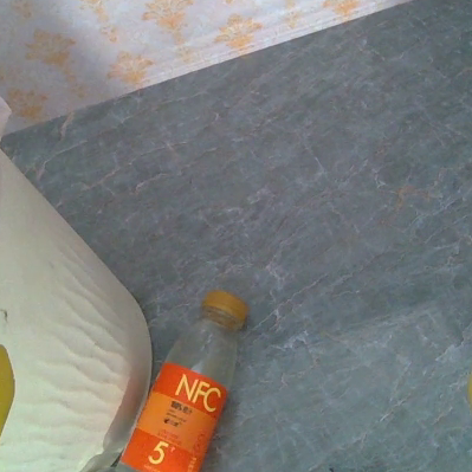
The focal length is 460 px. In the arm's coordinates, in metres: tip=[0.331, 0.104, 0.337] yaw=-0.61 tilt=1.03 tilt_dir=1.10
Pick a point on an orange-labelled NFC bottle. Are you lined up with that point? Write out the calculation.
Orange-labelled NFC bottle: at (189, 403)
Going straight down, the gripper lands at: (332, 451)
Gap right in the image ≈ -0.099 m
Gap up in the image ≈ 0.030 m
Image right, in the arm's axes = (cos(yaw), sin(yaw)) = (cos(-0.61), sin(-0.61)) = (0.820, -0.573)
Image up, in the arm's axes = (-sin(yaw), cos(yaw)) = (0.573, 0.820)
Move = gap right × image right + gap up × image up = -0.099 × (0.820, -0.573) + 0.030 × (0.573, 0.820) = (-0.064, 0.081) m
Goal = tip + move = (0.331, 0.104) + (-0.064, 0.081) = (0.267, 0.185) m
Length of the move = √((-0.064)² + 0.081²) = 0.103 m
Lined up (within 0.02 m)? 0.103 ≥ 0.02, so no
